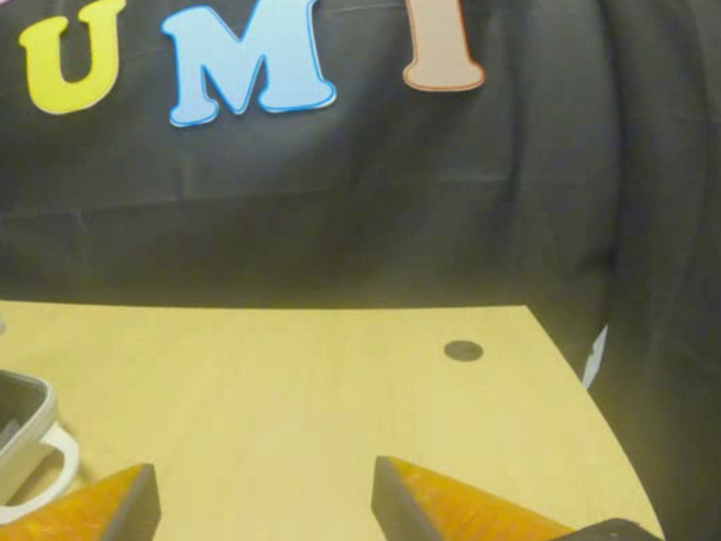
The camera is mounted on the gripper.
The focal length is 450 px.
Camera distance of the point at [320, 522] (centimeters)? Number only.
32.2
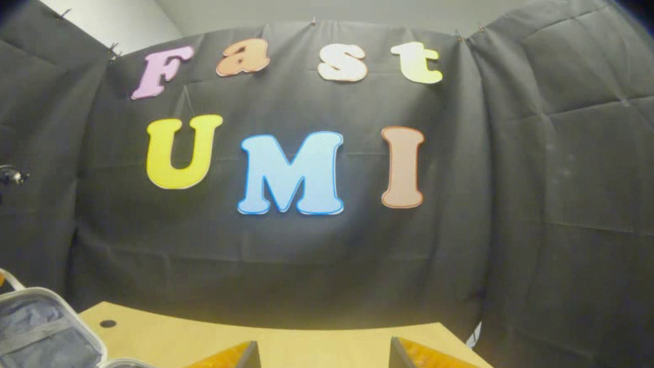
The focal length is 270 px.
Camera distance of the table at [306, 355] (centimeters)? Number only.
51.0
